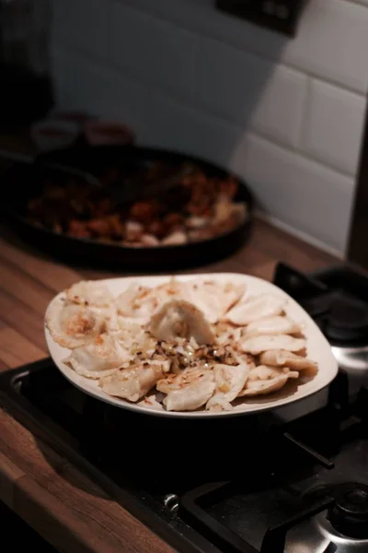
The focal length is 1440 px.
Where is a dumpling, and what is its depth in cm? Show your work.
Location: (180, 323)
Opposite edges: (152, 317), (212, 330)
Span in the image = sqrt((212 - 152)^2 + (330 - 317)^2) = 61 px
Physical span ≈ 6.1 cm
Depth = focal length * physical span / span in the image = 1440 * 6.1 / 61 = 144.0 cm
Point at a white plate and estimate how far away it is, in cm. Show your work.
Location: (244, 405)
Opposite edges: (51, 353), (332, 356)
Span in the image = sqrt((332 - 51)^2 + (356 - 353)^2) = 281 px
Physical span ≈ 27.4 cm
Depth = focal length * physical span / span in the image = 1440 * 27.4 / 281 = 140.4 cm
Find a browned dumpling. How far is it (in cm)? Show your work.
Location: (133, 381)
Opposite edges: (103, 390), (166, 368)
Span in the image = sqrt((166 - 103)^2 + (390 - 368)^2) = 67 px
Physical span ≈ 6.3 cm
Depth = focal length * physical span / span in the image = 1440 * 6.3 / 67 = 135.4 cm
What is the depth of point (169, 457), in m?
1.39
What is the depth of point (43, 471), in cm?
137.9
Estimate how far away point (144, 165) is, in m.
2.00
